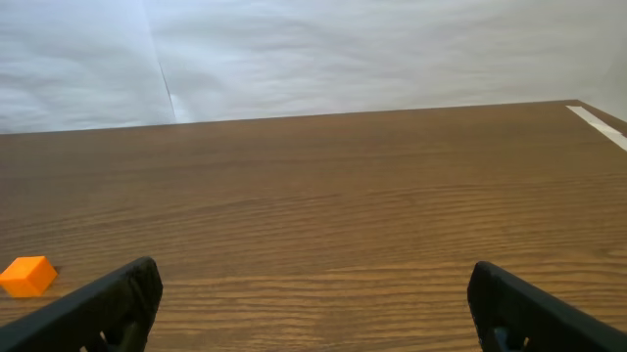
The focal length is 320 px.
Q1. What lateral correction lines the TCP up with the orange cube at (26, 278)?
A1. left 26 centimetres

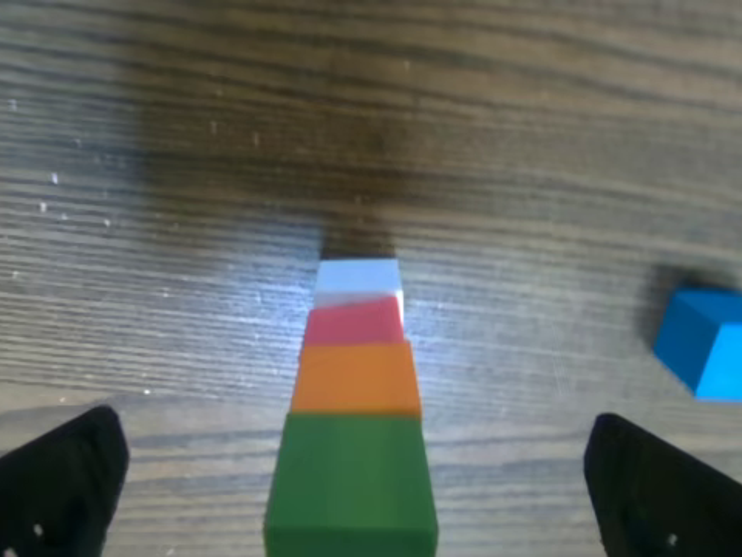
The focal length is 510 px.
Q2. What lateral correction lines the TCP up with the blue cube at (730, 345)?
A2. right 11 centimetres

